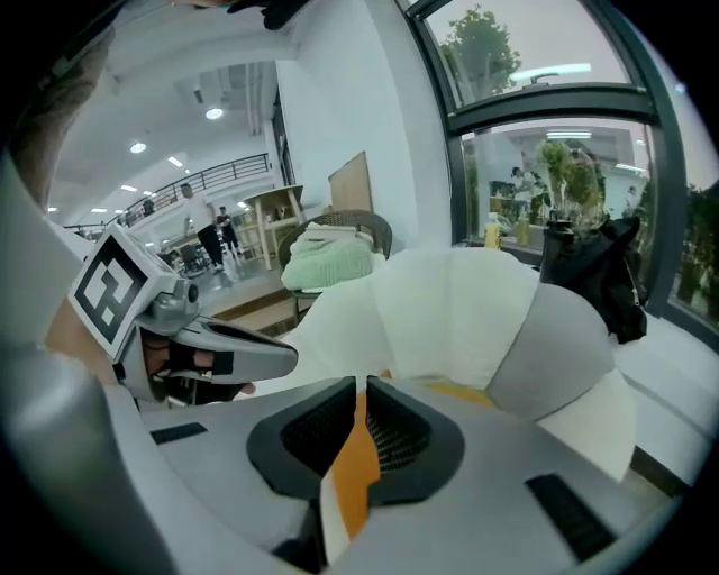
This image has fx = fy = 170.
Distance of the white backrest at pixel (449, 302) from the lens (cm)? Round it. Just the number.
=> 41
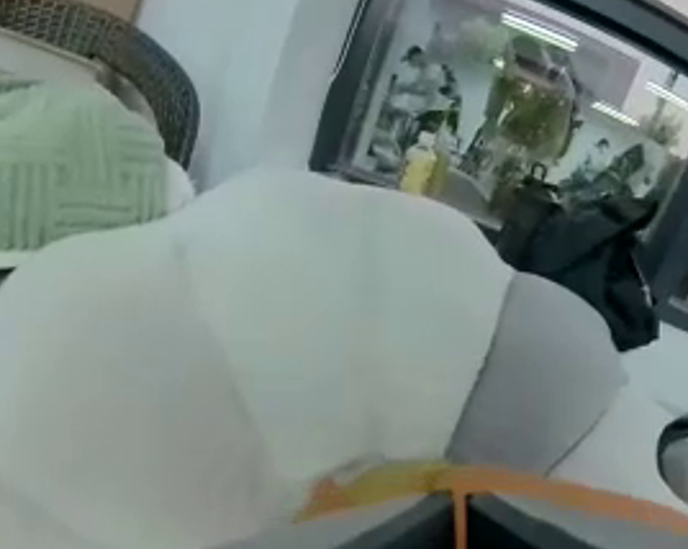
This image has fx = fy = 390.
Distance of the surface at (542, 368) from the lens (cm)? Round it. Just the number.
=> 48
